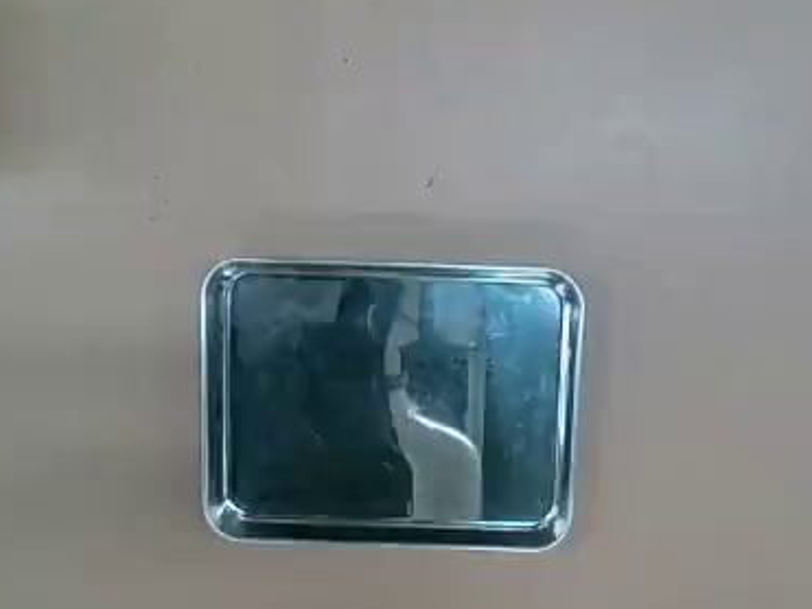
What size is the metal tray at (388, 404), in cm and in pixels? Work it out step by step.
Physical size ≈ 26.7 cm
Edges: (203, 398), (575, 410)
Size in pixels = sqrt((575 - 203)^2 + (410 - 398)^2) = 372 px
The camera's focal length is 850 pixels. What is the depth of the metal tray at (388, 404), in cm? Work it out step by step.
Depth = focal length * physical size / size in pixels = 850 * 26.7 / 372 = 61.0 cm
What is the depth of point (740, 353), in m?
0.61
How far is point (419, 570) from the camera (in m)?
0.63
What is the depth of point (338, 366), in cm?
60.4
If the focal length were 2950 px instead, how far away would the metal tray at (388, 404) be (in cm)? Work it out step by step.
Depth = focal length * physical size / size in pixels = 2950 * 26.7 / 372 = 211.7 cm
